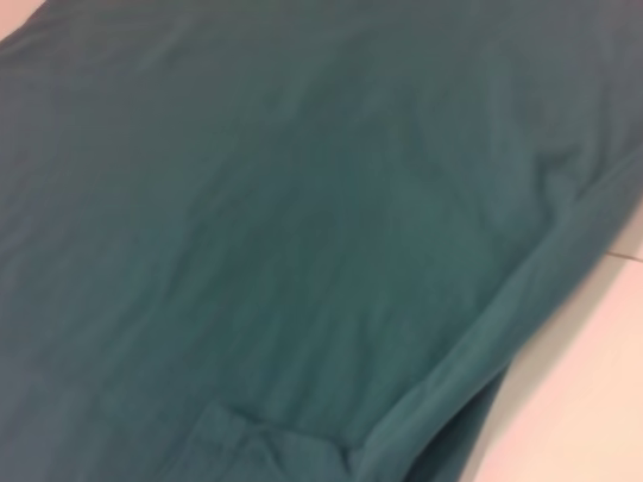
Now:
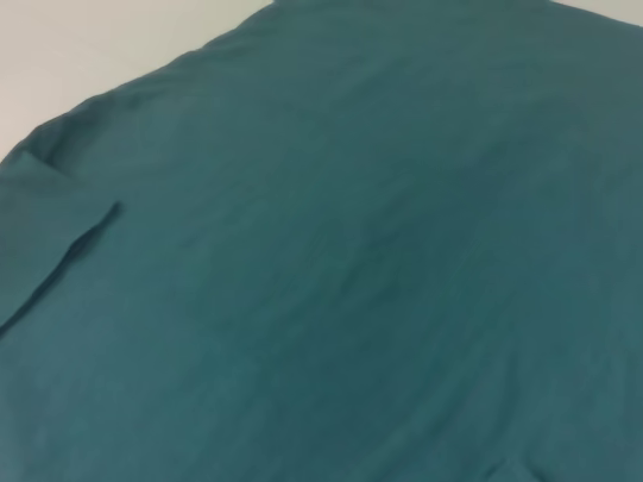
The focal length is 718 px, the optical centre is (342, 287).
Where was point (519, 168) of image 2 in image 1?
[340, 114]
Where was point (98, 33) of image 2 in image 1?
out of view
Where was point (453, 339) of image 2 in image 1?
[300, 313]
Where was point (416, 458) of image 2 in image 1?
[280, 453]
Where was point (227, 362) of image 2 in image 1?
[56, 402]
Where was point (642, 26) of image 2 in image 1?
out of view
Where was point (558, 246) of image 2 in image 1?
[392, 188]
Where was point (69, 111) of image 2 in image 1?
out of view
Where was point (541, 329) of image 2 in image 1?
[389, 278]
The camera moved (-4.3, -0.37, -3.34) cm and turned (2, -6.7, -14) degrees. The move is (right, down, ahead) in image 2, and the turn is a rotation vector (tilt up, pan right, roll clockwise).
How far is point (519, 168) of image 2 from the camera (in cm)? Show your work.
Same point in image 1: (340, 114)
Lens distortion: small
Without the rotation = (340, 114) rotated by (-2, 6.7, 14) degrees = (462, 153)
Parallax in x = 462 − 519 = -57 px
Pixels from centre = 462 − 342 = 120 px
Depth = (focal length × move right − pixels from centre × move ahead) / parallax = (718 × (-4.3) − 120 × (-3.34)) / (-57) = (-3087.4 − (-400.8)) / (-57) = -2686.6 / (-57) = 47.1 cm
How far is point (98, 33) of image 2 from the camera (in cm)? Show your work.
Same point in image 1: out of view, so can't triangulate
Estimated depth ≈ 64.6 cm
